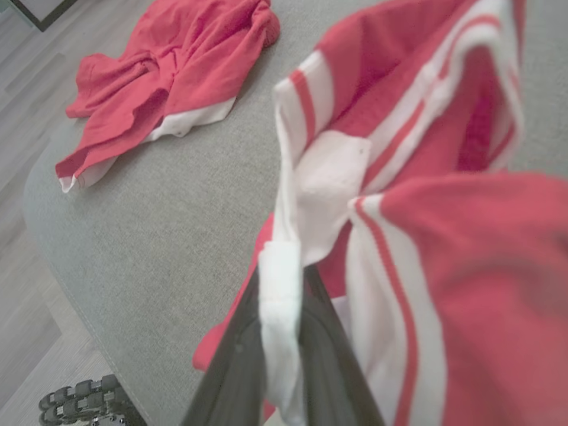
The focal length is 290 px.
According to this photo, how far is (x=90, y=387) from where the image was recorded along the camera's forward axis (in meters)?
0.397

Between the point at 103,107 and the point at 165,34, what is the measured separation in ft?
0.346

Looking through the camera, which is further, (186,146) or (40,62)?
(40,62)

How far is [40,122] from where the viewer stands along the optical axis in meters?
1.241

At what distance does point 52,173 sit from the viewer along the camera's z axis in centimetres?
34.0

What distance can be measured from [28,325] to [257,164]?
0.959 meters

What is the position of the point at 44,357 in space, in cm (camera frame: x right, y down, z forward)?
(-63.1, 37.7, 70.9)

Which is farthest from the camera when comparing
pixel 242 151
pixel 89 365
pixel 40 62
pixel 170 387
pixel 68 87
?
pixel 40 62

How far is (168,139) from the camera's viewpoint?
0.906 feet

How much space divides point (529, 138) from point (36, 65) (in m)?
2.121

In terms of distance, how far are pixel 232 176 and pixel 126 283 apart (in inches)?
4.92

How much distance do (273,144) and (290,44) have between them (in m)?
0.115

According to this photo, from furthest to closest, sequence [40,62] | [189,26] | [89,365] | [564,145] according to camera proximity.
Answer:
1. [40,62]
2. [89,365]
3. [189,26]
4. [564,145]

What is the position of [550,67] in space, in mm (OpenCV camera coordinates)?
(171, -94, 188)

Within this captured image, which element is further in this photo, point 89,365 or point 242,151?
point 89,365

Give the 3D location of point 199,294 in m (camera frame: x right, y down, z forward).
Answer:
(-0.060, 0.058, 0.200)

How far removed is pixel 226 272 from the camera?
0.648ft

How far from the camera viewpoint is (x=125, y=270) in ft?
0.786

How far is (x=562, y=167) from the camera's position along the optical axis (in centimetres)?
15.5

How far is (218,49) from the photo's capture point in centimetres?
25.6

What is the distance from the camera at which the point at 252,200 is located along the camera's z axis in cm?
21.2

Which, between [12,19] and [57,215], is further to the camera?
[12,19]

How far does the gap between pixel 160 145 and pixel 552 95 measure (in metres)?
0.297
